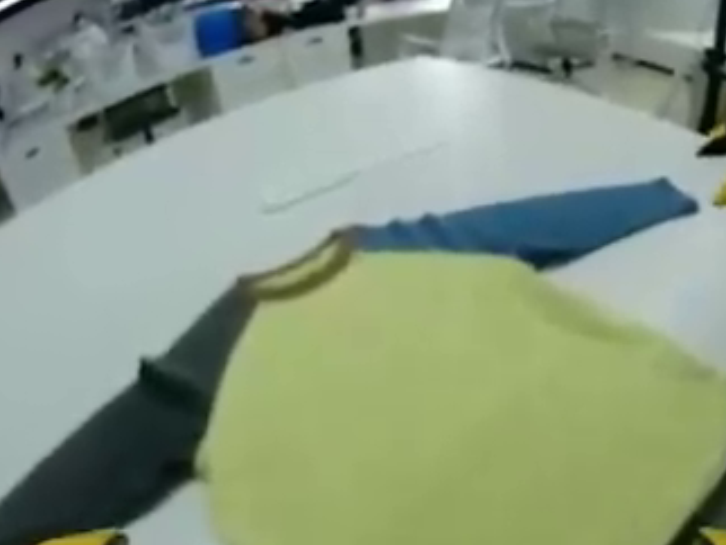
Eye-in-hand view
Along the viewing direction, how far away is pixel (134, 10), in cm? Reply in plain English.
About 471.1 centimeters.
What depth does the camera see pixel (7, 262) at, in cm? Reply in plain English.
The camera is 71.4 centimeters from pixel (7, 262).
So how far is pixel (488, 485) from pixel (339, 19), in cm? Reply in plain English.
Approximately 279.7 centimeters.
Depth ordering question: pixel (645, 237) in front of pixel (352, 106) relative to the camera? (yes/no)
yes
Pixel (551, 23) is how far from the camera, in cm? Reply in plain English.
Roughly 325.2 centimeters.
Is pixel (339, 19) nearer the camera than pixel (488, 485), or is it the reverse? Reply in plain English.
Pixel (488, 485), it seems.
